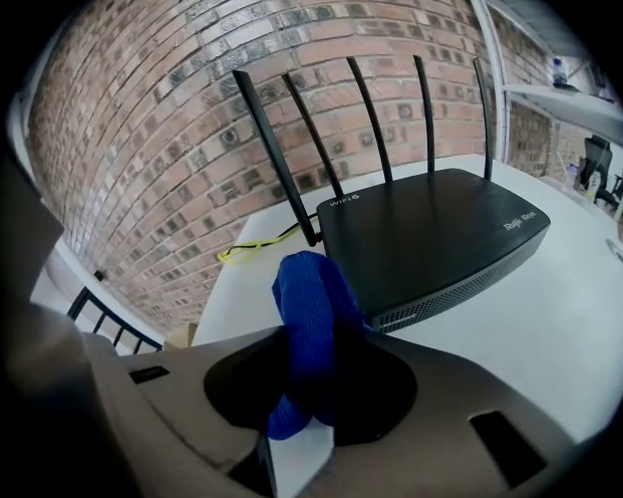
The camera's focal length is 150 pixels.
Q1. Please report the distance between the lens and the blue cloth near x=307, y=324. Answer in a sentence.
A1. I'd say 88 millimeters.

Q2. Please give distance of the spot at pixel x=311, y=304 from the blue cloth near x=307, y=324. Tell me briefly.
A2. About 13 millimeters.

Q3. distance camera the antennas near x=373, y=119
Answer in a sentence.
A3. It's 161 millimeters away.

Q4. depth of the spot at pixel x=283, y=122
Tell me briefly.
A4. 304 millimeters, roughly.

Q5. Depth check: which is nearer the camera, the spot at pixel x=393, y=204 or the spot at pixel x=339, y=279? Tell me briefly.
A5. Going with the spot at pixel x=339, y=279.

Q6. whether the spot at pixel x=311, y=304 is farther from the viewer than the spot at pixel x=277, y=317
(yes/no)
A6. No

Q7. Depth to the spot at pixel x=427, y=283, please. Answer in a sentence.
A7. I'd estimate 80 millimeters.

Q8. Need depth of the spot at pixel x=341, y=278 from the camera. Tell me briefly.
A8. About 107 millimeters.

